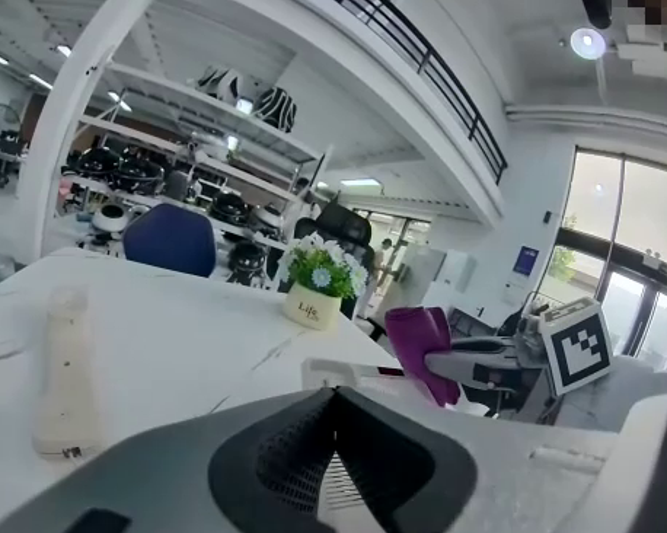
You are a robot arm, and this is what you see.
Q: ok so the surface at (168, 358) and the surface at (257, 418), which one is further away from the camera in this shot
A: The surface at (168, 358).
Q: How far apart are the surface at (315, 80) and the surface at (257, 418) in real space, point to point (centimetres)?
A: Approx. 296.7 centimeters.
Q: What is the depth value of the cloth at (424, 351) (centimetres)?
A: Approx. 23.7 centimeters.
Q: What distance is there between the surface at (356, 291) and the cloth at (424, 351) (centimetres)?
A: Approx. 21.6 centimeters.
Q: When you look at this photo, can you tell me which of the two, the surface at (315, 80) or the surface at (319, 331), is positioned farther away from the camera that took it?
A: The surface at (315, 80).
